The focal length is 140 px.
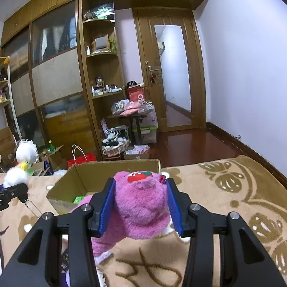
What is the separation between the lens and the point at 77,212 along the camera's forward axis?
64 mm

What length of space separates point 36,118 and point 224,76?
2.390 m

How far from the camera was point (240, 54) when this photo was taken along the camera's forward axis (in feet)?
2.934

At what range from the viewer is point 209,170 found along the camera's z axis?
407 mm

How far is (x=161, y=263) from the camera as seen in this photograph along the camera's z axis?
0.177 metres

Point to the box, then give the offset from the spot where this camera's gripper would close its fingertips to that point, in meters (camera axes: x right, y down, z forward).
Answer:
(79, 176), offset (-0.187, 0.058, 0.236)

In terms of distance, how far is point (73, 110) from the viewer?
1.338 m

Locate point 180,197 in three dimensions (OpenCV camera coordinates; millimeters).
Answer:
(25, 36, 84)

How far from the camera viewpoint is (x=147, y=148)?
1318 millimetres

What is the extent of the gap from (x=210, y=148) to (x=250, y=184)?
1.284 m

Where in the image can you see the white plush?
(15, 176)

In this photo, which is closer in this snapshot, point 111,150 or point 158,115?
point 111,150

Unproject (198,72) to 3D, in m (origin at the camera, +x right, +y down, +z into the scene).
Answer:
(0.817, -1.044, 1.697)

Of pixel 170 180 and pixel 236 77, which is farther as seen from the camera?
pixel 236 77

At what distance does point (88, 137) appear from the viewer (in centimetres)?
143.0

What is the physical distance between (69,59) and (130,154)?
1165 mm

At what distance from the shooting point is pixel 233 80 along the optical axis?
1176 mm

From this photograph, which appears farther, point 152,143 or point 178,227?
point 152,143

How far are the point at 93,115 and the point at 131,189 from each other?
4.311 ft

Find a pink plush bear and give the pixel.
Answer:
[141, 205]
